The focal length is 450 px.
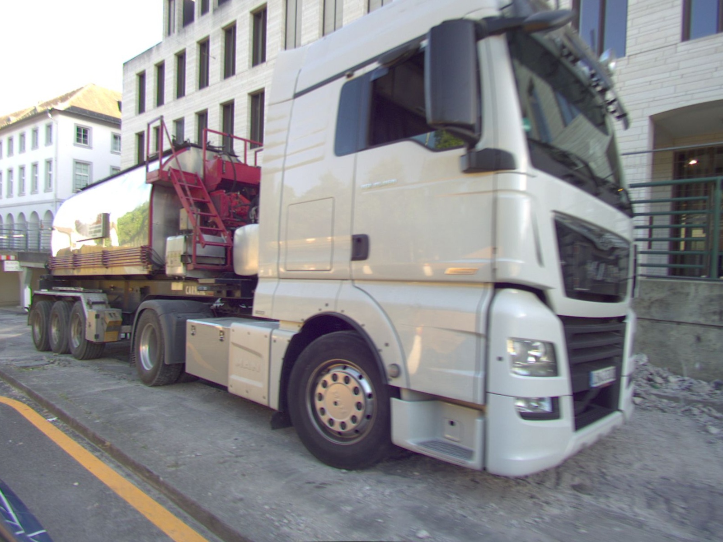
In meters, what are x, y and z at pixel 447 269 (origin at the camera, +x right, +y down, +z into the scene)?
(0.51, -0.01, 2.69)

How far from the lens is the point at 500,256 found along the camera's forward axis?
8.16ft

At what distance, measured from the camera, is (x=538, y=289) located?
258 centimetres

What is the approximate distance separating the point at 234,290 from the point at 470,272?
3.65 m

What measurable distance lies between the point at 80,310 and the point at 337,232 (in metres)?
6.35

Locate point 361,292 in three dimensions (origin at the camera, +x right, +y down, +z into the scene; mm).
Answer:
(3, 149, 3148)

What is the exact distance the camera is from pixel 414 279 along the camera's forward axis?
291 cm

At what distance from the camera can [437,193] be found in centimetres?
276

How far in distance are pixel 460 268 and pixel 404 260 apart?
40 cm

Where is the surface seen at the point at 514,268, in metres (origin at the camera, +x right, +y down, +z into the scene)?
(0.82, -0.02, 2.42)

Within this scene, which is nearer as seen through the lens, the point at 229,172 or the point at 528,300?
the point at 528,300

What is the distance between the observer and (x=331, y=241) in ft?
11.2

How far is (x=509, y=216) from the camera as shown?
96.7 inches

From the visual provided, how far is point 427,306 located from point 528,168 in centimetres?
96

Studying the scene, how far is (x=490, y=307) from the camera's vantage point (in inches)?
98.4

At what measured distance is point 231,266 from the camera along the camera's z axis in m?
5.85

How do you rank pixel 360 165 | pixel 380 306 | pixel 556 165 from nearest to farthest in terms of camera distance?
pixel 556 165
pixel 380 306
pixel 360 165

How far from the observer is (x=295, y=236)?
12.2 ft

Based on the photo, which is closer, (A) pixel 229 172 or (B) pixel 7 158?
(A) pixel 229 172

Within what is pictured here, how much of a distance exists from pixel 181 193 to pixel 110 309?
8.83 ft

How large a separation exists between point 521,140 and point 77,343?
8324 millimetres

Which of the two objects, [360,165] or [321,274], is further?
[321,274]

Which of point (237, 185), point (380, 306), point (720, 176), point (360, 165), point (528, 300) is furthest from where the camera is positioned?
point (237, 185)
